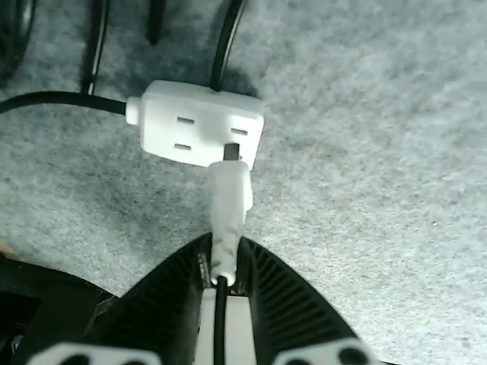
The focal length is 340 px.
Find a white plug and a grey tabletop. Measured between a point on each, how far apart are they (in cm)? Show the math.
White plug: at (229, 201), depth ≈ 12.5 cm
Grey tabletop: at (380, 191), depth ≈ 18.4 cm
Offset across the image ≈ 7.7 cm
Depth offset = 18.4 - 12.5 = 5.9 cm
Distance = √(offset across the image² + depth offset²) = √(7.7² + 5.9²) = 9.7 cm
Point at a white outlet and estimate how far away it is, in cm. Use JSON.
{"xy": [191, 125], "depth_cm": 14.2}
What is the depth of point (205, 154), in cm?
15.1
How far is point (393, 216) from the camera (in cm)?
19.8
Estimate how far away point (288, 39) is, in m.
0.13
